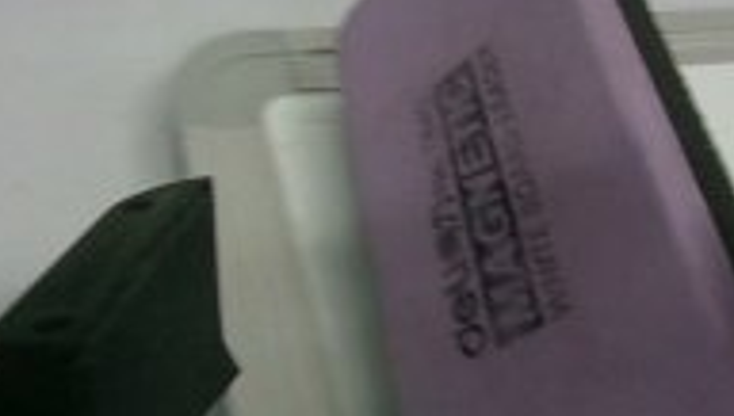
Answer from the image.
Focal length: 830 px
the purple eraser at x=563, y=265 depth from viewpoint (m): 0.098
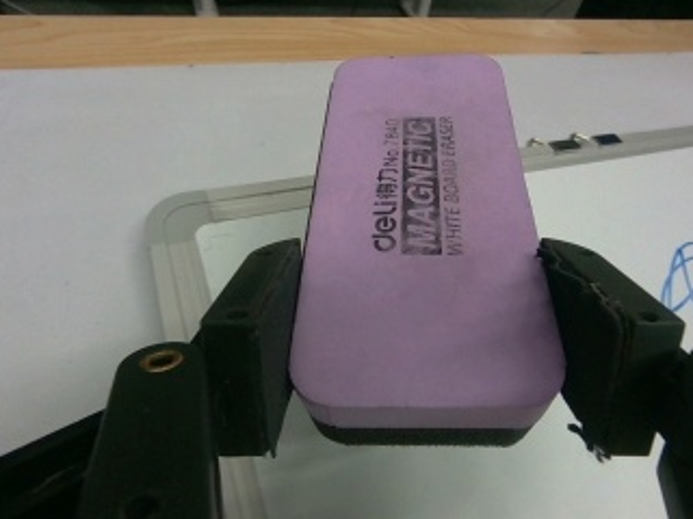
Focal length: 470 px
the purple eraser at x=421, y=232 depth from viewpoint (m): 0.090
